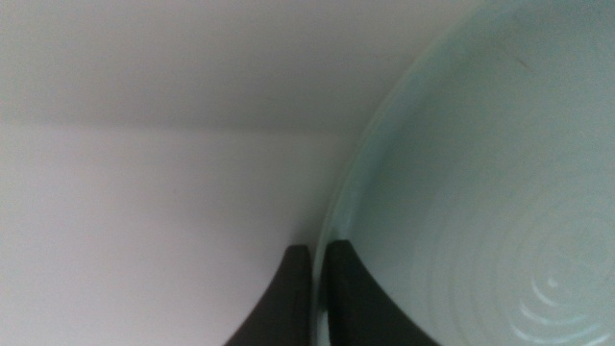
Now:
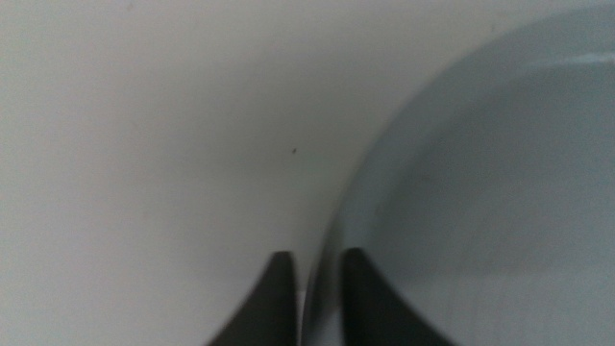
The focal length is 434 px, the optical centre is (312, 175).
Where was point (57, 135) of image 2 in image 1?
out of view
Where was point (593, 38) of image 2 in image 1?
out of view
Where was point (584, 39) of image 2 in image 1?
out of view
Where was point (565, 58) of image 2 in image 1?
out of view
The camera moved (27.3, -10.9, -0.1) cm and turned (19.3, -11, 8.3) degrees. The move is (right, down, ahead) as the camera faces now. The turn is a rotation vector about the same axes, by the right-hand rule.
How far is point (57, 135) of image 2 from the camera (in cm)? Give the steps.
Match in image 1: out of view, so can't triangulate
Depth by eye ≈ 12.8 cm
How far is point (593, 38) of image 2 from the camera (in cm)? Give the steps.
Match in image 1: out of view, so can't triangulate
Depth by eye ≈ 14.4 cm
